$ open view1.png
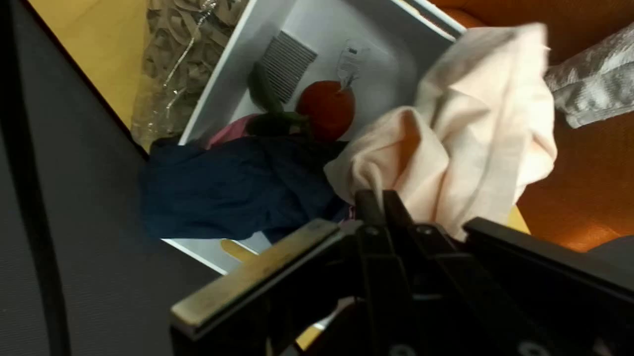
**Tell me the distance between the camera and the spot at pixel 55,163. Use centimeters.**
54.4 cm

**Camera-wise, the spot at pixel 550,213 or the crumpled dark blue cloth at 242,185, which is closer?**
the crumpled dark blue cloth at 242,185

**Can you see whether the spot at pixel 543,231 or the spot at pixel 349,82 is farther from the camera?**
the spot at pixel 543,231

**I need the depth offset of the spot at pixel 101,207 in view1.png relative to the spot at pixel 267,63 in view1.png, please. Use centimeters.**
7.8 cm

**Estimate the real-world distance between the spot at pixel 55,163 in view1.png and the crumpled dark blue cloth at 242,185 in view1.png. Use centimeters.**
30.9 cm

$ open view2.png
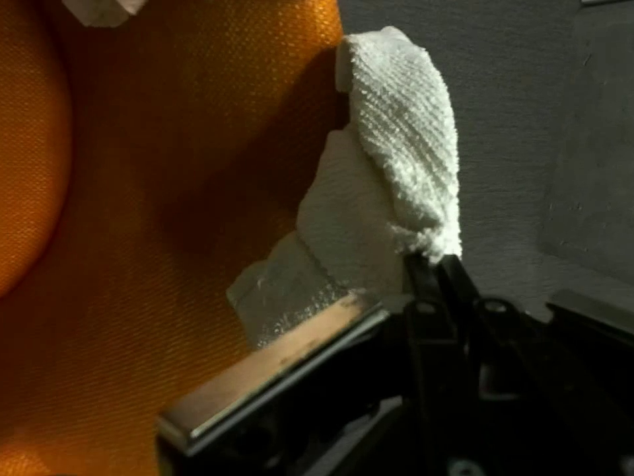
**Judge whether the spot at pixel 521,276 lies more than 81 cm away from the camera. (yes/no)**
yes

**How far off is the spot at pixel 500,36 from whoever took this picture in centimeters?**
129.9 cm

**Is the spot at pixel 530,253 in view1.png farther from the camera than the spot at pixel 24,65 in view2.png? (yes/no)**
no

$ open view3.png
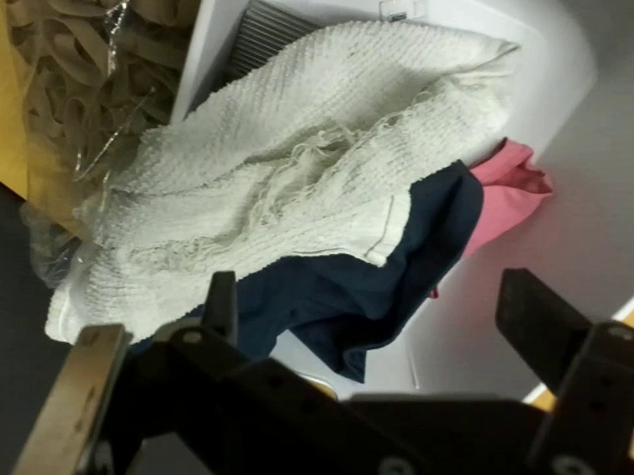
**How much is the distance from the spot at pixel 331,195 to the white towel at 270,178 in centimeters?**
3.9 cm

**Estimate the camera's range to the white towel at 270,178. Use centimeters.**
29.3 cm

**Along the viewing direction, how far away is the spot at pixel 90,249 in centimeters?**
28.0 cm

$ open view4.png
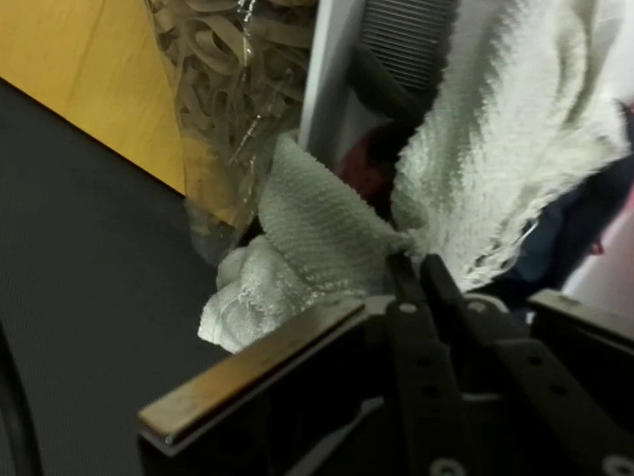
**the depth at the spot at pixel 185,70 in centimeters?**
34.9 cm

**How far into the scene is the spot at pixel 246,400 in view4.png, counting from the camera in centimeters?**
9.3 cm

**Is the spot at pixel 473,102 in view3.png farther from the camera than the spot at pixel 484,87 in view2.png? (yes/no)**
no

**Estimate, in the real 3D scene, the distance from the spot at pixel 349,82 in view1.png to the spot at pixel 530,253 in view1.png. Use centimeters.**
41.1 cm

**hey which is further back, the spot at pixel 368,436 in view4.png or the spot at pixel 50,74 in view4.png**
the spot at pixel 50,74 in view4.png

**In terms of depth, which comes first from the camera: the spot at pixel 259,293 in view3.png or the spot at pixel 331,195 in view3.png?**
the spot at pixel 331,195 in view3.png

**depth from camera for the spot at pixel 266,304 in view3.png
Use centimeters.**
38.4 cm

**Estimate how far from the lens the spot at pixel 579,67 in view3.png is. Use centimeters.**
36.4 cm

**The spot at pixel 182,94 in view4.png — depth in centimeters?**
36.6 cm

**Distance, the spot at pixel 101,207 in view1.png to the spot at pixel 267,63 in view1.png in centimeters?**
34.5 cm

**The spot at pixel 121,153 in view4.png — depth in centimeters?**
51.2 cm

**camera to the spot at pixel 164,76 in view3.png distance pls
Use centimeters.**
30.3 cm

